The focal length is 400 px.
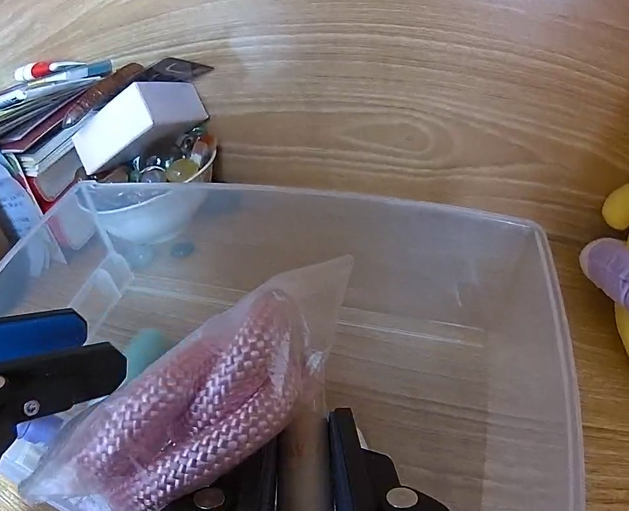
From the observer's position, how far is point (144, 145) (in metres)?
0.25

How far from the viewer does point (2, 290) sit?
16.1 centimetres

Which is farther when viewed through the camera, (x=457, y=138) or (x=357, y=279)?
(x=457, y=138)

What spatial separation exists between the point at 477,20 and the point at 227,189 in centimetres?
18.1

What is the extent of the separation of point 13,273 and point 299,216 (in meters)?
0.15

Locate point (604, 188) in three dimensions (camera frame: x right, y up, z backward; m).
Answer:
(0.209, 0.058, -0.233)

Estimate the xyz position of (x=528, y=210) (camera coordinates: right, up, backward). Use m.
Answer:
(0.159, 0.039, -0.267)

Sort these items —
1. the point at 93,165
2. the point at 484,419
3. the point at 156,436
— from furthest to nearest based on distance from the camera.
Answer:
the point at 93,165, the point at 484,419, the point at 156,436

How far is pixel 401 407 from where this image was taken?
0.18 m

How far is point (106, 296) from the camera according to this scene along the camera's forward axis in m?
0.24

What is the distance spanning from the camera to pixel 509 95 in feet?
0.73

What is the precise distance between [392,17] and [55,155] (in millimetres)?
244

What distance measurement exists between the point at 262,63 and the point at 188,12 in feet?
0.23

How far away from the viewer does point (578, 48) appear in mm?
185

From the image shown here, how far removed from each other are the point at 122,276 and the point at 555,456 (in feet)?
0.85

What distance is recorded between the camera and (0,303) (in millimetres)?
159

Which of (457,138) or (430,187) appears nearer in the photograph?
(457,138)

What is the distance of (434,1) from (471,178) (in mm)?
126

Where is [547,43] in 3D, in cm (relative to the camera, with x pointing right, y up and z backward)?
(14.2, 13.8, -19.2)

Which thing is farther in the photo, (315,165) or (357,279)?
(315,165)

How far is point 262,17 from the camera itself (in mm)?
237

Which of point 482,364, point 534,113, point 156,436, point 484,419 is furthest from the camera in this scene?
point 534,113

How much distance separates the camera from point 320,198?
0.18m
